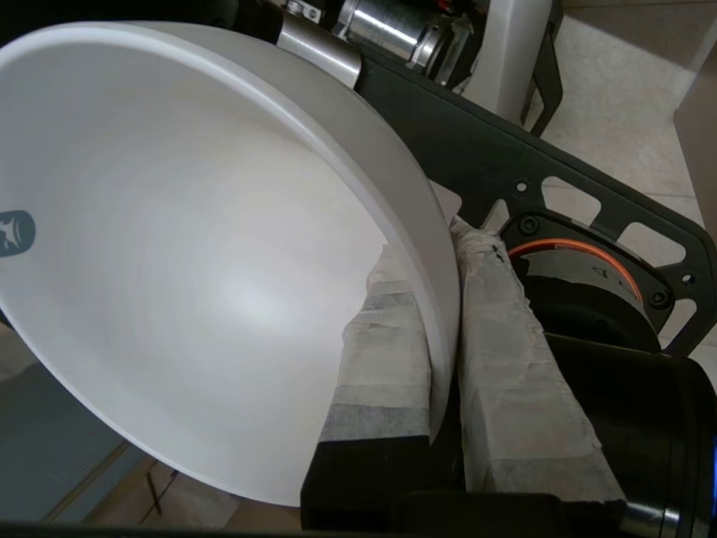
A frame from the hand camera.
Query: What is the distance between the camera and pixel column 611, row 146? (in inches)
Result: 35.7
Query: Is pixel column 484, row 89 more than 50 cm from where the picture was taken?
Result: Yep
